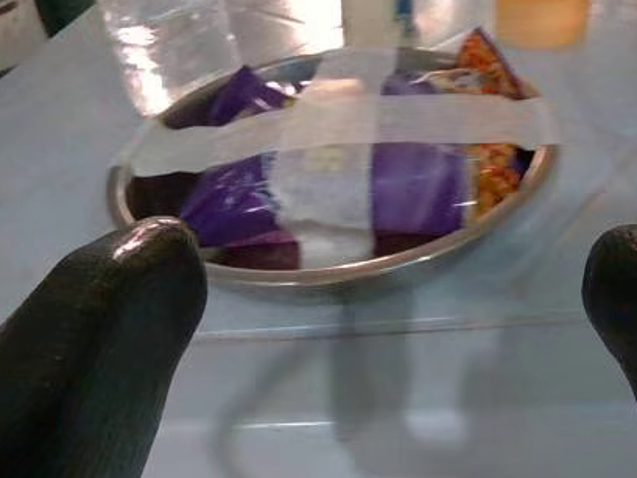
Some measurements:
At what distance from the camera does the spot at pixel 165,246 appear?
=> 3.5 inches
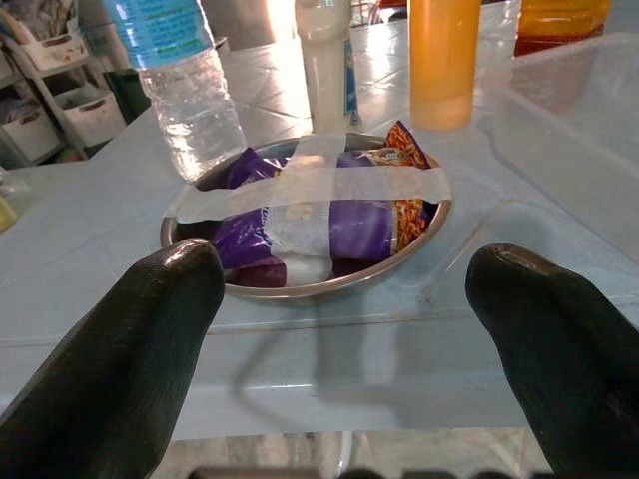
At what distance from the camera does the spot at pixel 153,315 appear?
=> 2.6 inches
